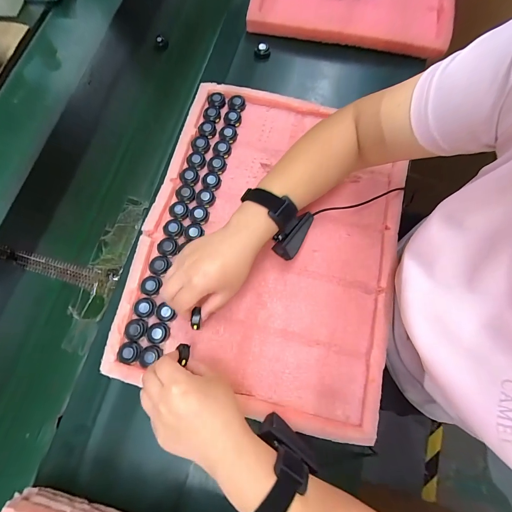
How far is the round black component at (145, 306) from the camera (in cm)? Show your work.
Edges: (133, 307), (155, 307)
Real size ≈ 3.1 cm
Size in the image = 155 − 133 = 22 px
Focal length ≈ 270 px
Depth = focal length × real size / size in the image = 270 × 3.1 / 22 = 38.0 cm
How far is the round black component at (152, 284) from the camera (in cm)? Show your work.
Edges: (140, 285), (161, 285)
Real size ≈ 3.0 cm
Size in the image = 161 − 140 = 21 px
Depth = focal length × real size / size in the image = 270 × 3.0 / 21 = 38.6 cm
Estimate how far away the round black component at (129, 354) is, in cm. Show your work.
Edges: (117, 353), (140, 353)
Real size ≈ 3.1 cm
Size in the image = 140 − 117 = 23 px
Depth = focal length × real size / size in the image = 270 × 3.1 / 23 = 36.4 cm
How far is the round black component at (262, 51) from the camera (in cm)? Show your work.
Edges: (262, 42), (262, 60)
Real size ≈ 3.5 cm
Size in the image = 60 − 42 = 18 px
Depth = focal length × real size / size in the image = 270 × 3.5 / 18 = 52.5 cm
